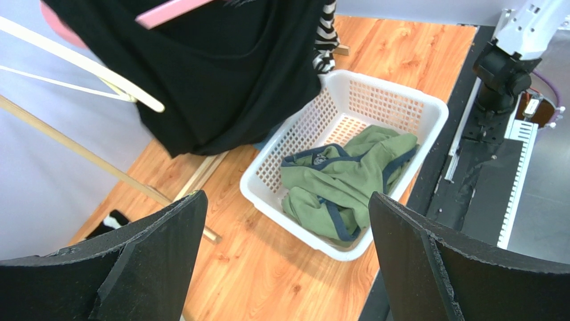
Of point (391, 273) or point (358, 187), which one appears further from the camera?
point (358, 187)

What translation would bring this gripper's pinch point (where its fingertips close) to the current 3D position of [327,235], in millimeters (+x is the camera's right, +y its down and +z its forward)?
(65, 100, 328)

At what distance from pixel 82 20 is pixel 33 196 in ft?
1.766

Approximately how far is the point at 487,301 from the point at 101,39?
0.407 m

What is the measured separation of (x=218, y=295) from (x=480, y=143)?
596 mm

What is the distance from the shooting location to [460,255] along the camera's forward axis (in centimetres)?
7.2

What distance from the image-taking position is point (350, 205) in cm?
47.9

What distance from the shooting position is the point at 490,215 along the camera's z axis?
1.636 ft

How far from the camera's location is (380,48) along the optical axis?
780mm

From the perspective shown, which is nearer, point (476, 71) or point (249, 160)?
point (476, 71)

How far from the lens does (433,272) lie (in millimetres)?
84

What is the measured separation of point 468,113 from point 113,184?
2.959ft

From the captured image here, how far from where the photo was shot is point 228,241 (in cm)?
61.6

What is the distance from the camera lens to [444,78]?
0.676 meters

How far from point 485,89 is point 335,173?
1.127 feet

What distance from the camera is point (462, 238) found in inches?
3.51

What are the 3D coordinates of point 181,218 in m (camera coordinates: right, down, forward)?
(-0.043, 0.022, 0.115)

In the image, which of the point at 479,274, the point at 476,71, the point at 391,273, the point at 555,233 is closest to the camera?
the point at 479,274

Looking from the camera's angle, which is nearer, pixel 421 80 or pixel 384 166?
pixel 384 166

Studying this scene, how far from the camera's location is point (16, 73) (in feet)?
1.833

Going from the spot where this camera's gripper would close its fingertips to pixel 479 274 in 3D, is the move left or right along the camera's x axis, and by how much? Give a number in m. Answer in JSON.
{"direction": "right", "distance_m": 0.043}

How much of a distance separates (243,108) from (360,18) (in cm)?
59.7

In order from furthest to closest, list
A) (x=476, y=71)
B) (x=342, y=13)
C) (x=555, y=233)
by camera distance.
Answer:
(x=342, y=13)
(x=476, y=71)
(x=555, y=233)

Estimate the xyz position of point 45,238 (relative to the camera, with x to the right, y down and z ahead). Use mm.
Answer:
(-591, 181, 692)

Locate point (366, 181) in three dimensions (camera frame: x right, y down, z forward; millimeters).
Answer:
(132, 31, 495)

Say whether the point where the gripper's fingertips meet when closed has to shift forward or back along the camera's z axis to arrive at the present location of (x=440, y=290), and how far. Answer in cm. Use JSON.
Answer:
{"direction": "back", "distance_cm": 6.9}

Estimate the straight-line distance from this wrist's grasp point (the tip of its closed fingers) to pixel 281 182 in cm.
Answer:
47.9
